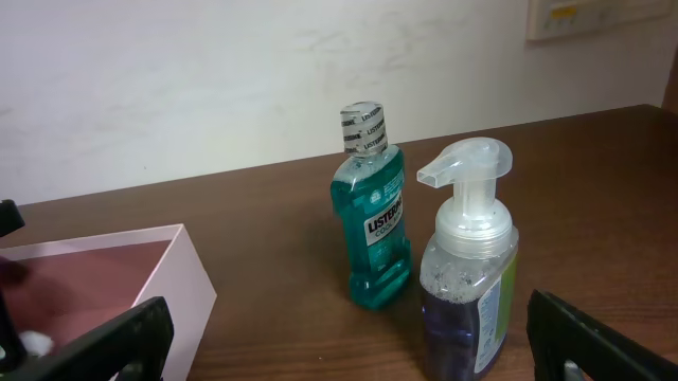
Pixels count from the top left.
From the camera's point of view, is pixel (439, 173) or the teal bottle at (373, 212) farther away? Reply in plain English.
Of the teal bottle at (373, 212) and pixel (439, 173), the one sitting further away is the teal bottle at (373, 212).
What's the length of the vector from the teal bottle at (373, 212) to pixel (173, 49) in mm? Reply in plain English.
The direct distance between the teal bottle at (373, 212) and pixel (173, 49) works out to 461 millimeters.
distance pixel (439, 173) and pixel (427, 21)
(in mm) Reply in plain English.
The straight-line distance between pixel (439, 173) and pixel (427, 21) is 452 millimeters.
depth of pixel (173, 49) relative to pixel (345, 207), how much more
(in mm) Reply in plain English.
Behind pixel (345, 207), at a greater camera distance, sits pixel (173, 49), by 278 millimeters.
Any idea how far pixel (345, 207) is from pixel (339, 286) in mm? Reply in plain English.
Measured point to point, pixel (345, 207) and pixel (339, 286) are 118 millimeters apart.
I want to know how far pixel (626, 175) is from pixel (79, 313). (in mm) Reply in plain English.
distance from pixel (626, 175) to pixel (79, 313) is roughly 660 millimeters
